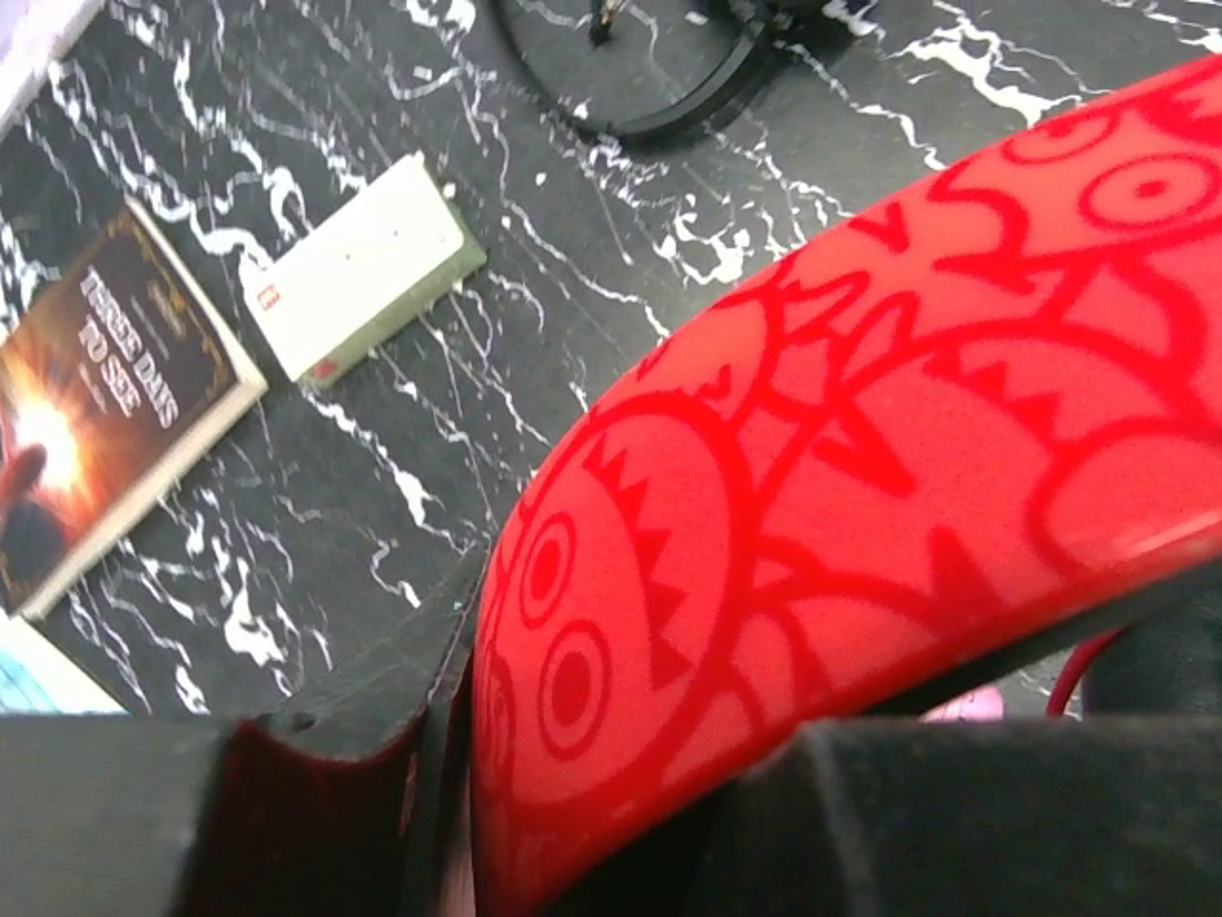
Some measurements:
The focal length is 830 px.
Comparing the small white box located at (392,249) and the book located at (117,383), the physically smaller object is the small white box.
Left/right direction to push the small white box located at (392,249) to the book: left.
